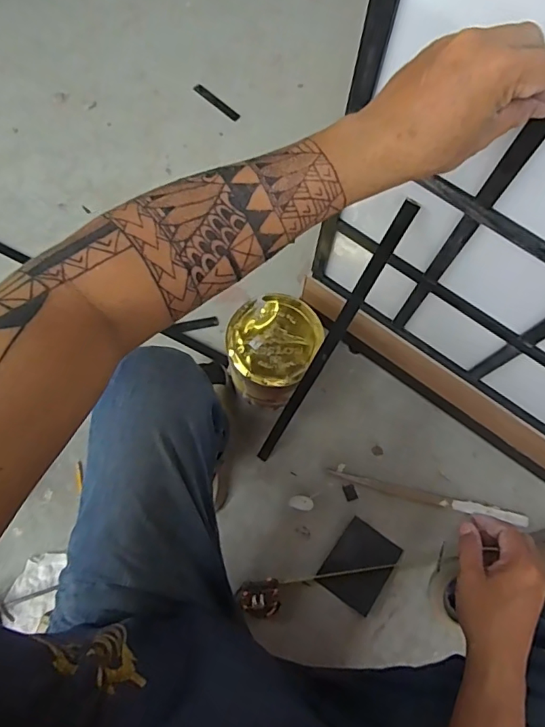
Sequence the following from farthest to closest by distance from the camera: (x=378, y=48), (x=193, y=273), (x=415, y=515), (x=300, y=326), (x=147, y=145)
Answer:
(x=147, y=145)
(x=415, y=515)
(x=300, y=326)
(x=378, y=48)
(x=193, y=273)

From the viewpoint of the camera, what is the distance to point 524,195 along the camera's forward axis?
468mm

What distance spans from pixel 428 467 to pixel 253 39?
111.3cm

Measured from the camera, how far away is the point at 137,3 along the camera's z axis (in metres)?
1.320

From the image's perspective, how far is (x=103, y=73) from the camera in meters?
1.215

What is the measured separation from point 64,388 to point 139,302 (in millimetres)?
77

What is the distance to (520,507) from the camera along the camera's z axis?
37.74 inches

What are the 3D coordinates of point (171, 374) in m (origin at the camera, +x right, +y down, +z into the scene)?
(-0.099, 0.011, 0.492)

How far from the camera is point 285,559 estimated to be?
36.30 inches

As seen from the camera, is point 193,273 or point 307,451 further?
point 307,451

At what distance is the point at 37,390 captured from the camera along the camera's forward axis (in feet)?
0.850

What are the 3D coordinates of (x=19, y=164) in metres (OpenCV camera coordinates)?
(-0.596, -0.470, 1.177)

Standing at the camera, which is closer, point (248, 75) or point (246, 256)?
point (246, 256)

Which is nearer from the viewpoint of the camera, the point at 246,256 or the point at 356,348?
the point at 246,256

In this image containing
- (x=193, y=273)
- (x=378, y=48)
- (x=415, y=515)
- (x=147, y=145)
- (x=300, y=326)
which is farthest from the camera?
(x=147, y=145)

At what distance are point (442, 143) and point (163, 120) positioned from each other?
1053 mm

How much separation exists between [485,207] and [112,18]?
4.094 feet

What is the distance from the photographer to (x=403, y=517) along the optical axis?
953mm

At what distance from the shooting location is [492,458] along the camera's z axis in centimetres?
98.6

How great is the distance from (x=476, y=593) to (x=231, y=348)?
495 mm

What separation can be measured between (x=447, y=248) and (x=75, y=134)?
1.006m

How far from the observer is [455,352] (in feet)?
2.607

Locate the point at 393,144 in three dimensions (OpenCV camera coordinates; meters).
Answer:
(0.083, -0.150, 0.342)
